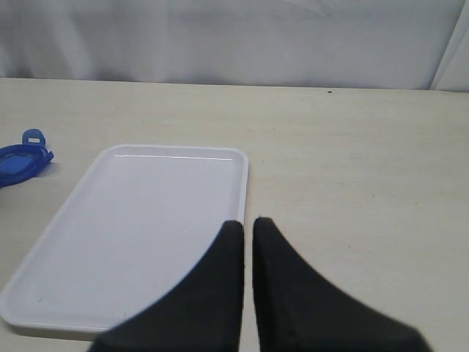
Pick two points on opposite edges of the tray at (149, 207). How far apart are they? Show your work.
True span ≈ 29.1 cm
Edges: (24, 327), (213, 148)
Span in the image = √((213 - 24)² + (327 - 148)²) = 260 px
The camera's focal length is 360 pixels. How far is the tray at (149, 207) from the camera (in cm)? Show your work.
Distance from the camera = focal length · true span / span in the image = 360 · 29.1 / 260 = 40.3 cm
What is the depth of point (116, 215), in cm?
40.8
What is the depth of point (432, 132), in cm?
55.8
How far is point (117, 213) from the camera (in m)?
0.41
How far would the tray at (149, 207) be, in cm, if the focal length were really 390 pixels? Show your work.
Distance from the camera = focal length · true span / span in the image = 390 · 29.1 / 260 = 43.6 cm
